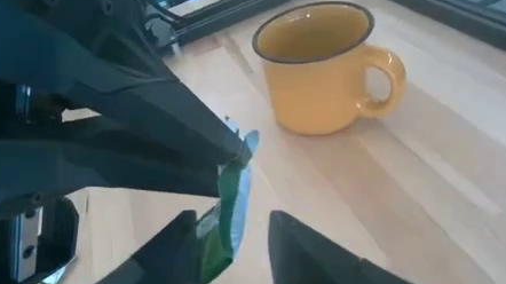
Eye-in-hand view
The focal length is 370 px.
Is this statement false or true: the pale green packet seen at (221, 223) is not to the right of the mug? True
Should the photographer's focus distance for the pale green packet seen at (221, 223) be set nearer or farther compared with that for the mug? Nearer
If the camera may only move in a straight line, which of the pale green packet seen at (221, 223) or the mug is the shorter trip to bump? The pale green packet
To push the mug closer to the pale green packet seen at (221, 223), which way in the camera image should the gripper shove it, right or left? Left
